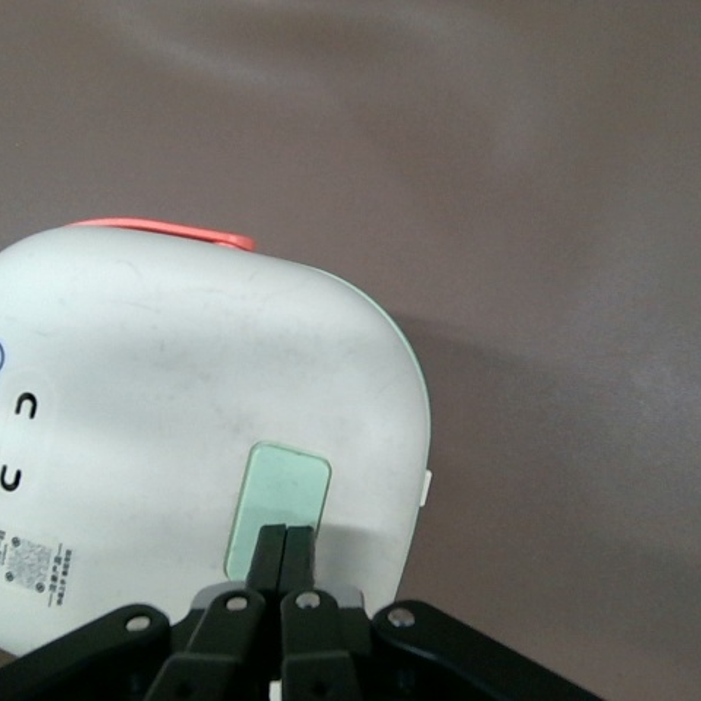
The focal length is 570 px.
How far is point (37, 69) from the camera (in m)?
0.407
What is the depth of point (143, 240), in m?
0.196
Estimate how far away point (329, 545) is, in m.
0.171
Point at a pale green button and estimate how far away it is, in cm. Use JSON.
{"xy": [284, 489], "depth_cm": 16.9}
